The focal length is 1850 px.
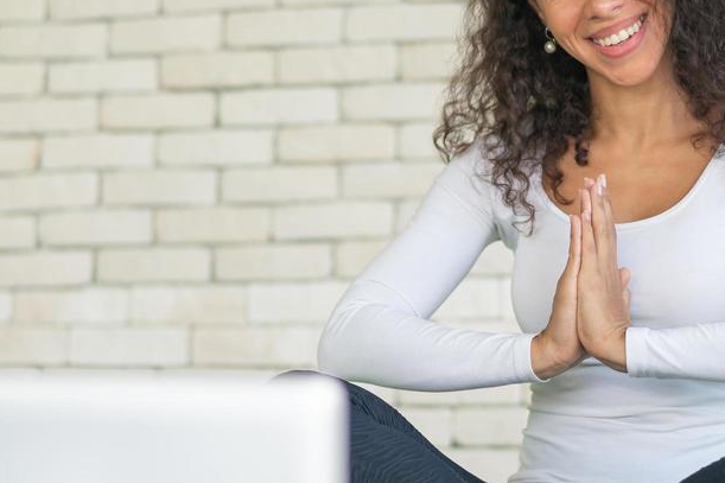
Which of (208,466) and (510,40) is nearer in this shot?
(208,466)

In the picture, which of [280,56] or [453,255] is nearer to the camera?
[453,255]

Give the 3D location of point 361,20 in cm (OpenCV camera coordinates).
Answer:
(0, -44, 374)

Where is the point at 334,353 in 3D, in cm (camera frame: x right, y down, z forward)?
(-4, 15, 244)

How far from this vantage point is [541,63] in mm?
2678

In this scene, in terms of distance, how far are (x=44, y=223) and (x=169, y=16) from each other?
502 millimetres

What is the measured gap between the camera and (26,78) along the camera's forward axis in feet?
12.9

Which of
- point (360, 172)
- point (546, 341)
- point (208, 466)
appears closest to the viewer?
point (208, 466)

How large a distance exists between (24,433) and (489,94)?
1641mm

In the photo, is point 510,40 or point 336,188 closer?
point 510,40

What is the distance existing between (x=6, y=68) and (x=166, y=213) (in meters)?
0.48

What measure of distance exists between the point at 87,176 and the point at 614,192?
165 centimetres

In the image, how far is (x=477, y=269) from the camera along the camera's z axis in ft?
11.8

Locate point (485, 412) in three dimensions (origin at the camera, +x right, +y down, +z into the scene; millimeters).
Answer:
(241, 334, 3609)

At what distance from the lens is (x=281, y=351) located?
369cm

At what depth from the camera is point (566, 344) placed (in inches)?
87.3

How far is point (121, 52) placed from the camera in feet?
12.7

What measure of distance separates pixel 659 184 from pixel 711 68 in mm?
177

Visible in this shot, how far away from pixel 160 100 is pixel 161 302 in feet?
1.36

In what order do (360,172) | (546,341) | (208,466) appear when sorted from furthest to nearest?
(360,172) > (546,341) > (208,466)

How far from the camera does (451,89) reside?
2876 millimetres

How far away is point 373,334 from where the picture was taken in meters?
2.41

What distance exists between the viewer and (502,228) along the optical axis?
259 centimetres
